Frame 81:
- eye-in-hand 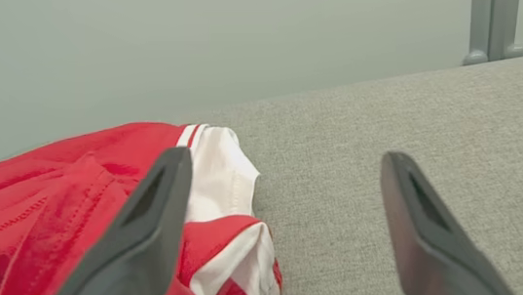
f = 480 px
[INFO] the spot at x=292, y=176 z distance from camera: 32 cm.
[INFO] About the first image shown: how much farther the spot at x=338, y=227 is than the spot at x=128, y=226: 19 cm.
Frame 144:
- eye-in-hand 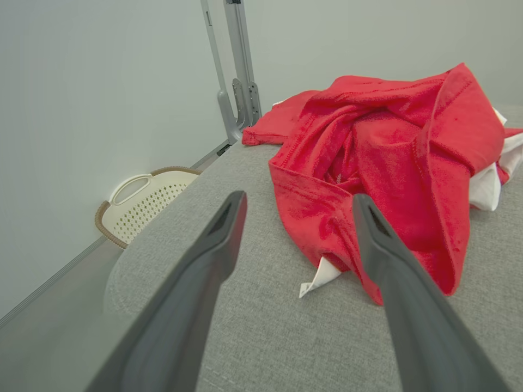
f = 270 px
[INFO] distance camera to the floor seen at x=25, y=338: 49 cm.
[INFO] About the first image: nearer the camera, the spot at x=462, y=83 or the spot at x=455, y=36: The spot at x=462, y=83.
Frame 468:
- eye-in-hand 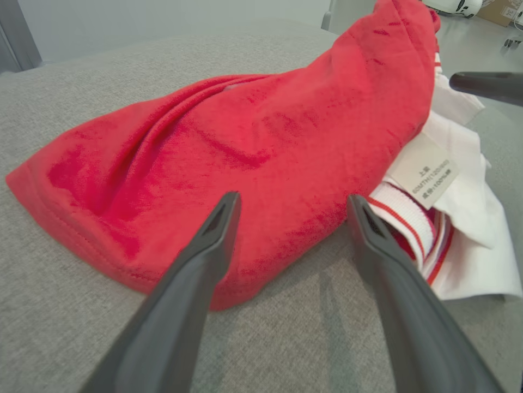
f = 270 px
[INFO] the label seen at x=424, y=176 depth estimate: 12 cm.
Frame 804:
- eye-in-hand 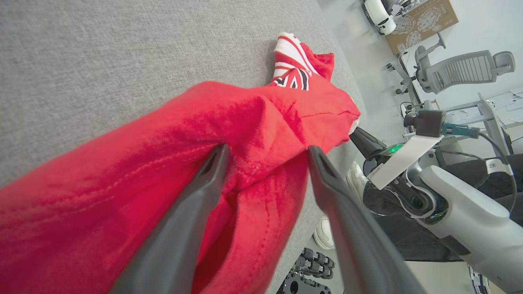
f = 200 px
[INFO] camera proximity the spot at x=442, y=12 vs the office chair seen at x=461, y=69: The office chair seen at x=461, y=69.
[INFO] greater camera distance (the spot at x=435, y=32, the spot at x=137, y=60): The spot at x=435, y=32.
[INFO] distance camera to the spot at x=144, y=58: 12 cm.
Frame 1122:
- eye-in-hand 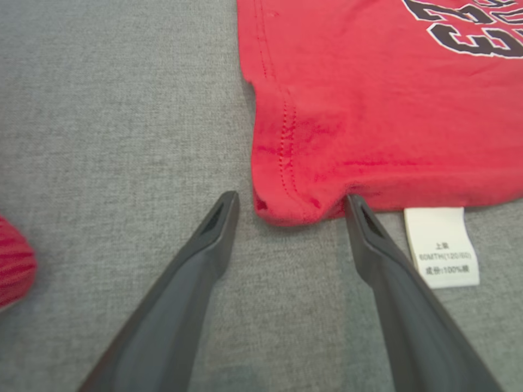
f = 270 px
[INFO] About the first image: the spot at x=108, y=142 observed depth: 36 cm.
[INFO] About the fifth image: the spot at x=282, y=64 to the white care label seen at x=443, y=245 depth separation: 5 cm.
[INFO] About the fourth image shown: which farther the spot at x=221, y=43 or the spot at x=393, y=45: The spot at x=393, y=45.
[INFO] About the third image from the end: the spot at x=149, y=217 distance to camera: 14 cm.
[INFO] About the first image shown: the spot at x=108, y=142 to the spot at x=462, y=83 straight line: 30 cm.
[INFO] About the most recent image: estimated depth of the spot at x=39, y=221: 10 cm.
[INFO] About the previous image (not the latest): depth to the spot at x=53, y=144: 9 cm.
